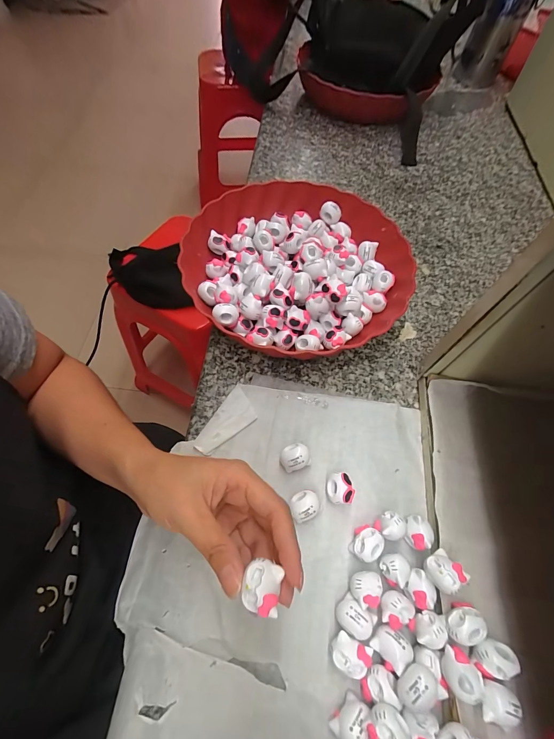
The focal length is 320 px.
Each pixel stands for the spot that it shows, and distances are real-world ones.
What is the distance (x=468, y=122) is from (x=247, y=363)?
0.638 metres

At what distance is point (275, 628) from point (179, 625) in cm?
6.9

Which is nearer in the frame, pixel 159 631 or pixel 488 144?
pixel 159 631

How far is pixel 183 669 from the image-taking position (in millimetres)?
199

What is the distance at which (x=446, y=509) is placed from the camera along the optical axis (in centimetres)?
25.7

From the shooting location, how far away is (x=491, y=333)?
25.6 cm

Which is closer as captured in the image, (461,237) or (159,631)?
(159,631)

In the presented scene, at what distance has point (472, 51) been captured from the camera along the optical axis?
2.102 ft

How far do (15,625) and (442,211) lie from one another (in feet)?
2.089

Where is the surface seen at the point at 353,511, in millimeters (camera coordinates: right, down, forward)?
(64, 121, 265)

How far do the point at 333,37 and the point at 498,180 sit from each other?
1.205ft

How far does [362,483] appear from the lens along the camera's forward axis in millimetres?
278

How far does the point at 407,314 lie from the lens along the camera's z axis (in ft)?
1.249

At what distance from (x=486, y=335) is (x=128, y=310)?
71.4cm

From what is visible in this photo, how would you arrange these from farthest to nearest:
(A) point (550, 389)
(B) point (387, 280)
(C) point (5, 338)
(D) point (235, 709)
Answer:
(B) point (387, 280)
(A) point (550, 389)
(C) point (5, 338)
(D) point (235, 709)

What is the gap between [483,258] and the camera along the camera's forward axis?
1.451ft

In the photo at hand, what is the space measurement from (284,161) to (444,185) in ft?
0.814

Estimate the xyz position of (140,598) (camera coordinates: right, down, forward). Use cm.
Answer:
(-10.3, 17.3, 22.4)

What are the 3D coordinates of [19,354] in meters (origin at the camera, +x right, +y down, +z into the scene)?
(-0.209, -0.010, 0.251)

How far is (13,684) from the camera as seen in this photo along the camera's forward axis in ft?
0.606

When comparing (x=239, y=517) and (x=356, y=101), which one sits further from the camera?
(x=356, y=101)

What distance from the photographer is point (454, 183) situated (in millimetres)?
523

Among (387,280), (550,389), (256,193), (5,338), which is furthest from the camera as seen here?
(256,193)
